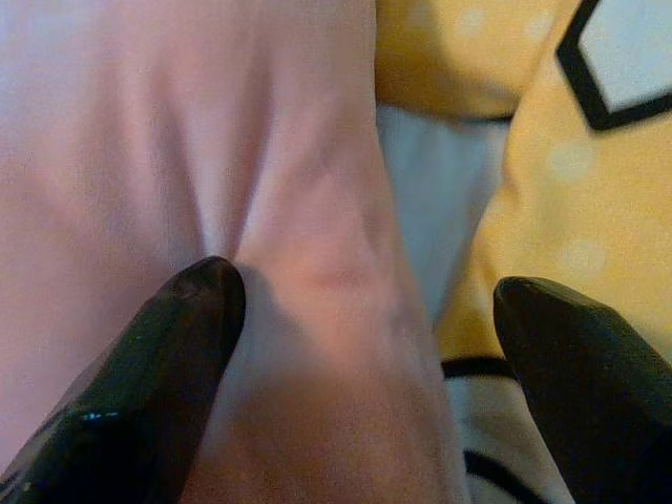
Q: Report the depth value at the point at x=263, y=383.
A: 0.095 metres.
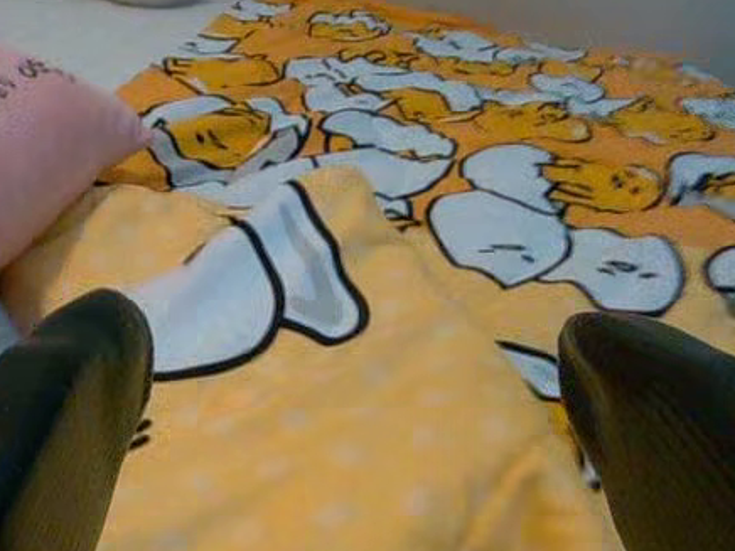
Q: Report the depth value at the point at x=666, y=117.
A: 0.847 metres.
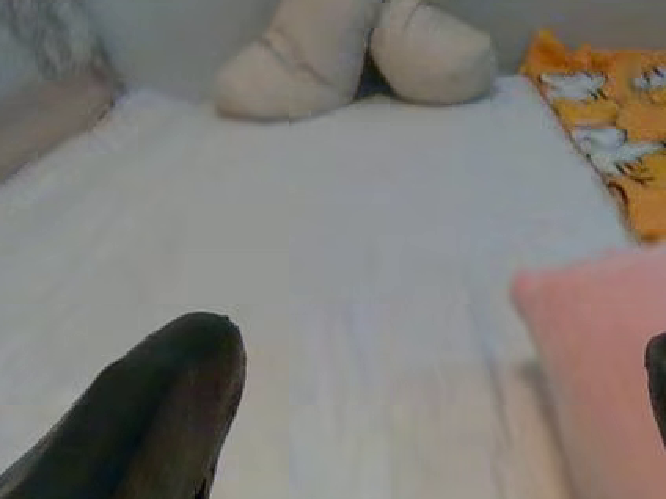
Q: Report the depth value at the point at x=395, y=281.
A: 0.558 metres.
